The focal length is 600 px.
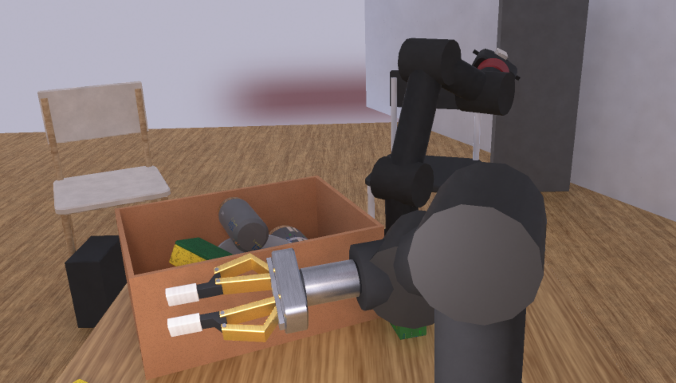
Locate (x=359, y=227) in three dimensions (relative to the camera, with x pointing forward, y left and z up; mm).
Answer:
(1052, -39, -64)

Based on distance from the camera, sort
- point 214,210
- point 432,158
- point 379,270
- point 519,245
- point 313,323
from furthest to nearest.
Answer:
point 432,158 → point 214,210 → point 313,323 → point 379,270 → point 519,245

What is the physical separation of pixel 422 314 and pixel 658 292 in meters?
2.191

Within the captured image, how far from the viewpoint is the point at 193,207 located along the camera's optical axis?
1144mm

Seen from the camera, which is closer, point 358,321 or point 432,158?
point 358,321

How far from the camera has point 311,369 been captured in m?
0.901

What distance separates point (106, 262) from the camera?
2.293m

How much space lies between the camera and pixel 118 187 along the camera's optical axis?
8.168 ft

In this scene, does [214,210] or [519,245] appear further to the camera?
[214,210]

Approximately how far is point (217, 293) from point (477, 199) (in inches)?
13.39

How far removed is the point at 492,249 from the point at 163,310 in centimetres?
58.3

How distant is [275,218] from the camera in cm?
122.0

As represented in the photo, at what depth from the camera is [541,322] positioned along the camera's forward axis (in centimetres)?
100.0

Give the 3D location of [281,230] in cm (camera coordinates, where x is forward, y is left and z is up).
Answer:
(117.6, 11.1, -7.8)

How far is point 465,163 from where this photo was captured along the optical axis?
8.665 feet

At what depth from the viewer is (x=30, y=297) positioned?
8.460 feet

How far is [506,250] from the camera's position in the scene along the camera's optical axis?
430mm

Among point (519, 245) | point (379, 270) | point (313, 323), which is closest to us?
point (519, 245)

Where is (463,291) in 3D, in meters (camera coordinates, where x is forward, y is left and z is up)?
(0.452, -0.095, -0.076)

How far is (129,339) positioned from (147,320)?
0.161 m

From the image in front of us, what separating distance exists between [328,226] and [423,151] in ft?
0.802

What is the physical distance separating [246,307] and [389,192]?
60.9 cm
